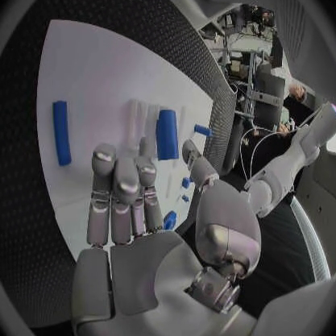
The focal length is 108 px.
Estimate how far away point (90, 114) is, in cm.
9.9
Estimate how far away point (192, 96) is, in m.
0.216
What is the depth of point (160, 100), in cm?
16.1
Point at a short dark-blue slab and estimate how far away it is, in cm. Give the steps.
Location: (167, 133)
Opposite edges: (157, 135), (177, 133)
Size in pixels = sqrt((177 - 157)**2 + (135 - 133)**2) = 20 px
Real size ~ 2.9 cm
Depth = focal length * real size / size in pixels = 108 * 2.9 / 20 = 15.7 cm
